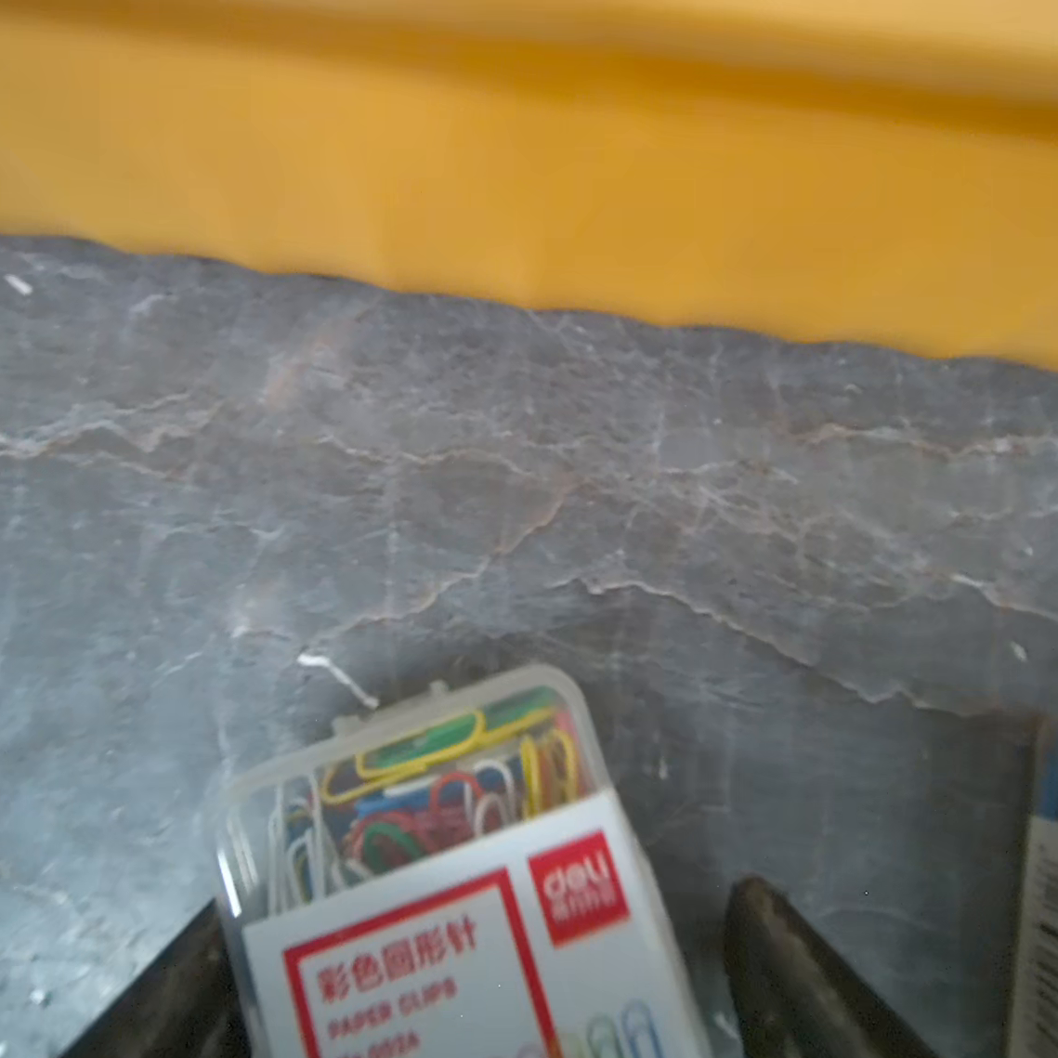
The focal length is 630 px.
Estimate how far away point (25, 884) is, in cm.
10.0
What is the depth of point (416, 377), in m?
0.114
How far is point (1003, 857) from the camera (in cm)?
10.1
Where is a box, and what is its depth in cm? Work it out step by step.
Position in the image: (456, 958)
Opposite edges: (239, 982), (653, 881)
Apparent size = √((653 - 239)² + (982 - 881)²) = 426 px
True size ≈ 5.2 cm
Depth = focal length × true size / apparent size = 630 × 5.2 / 426 = 7.7 cm
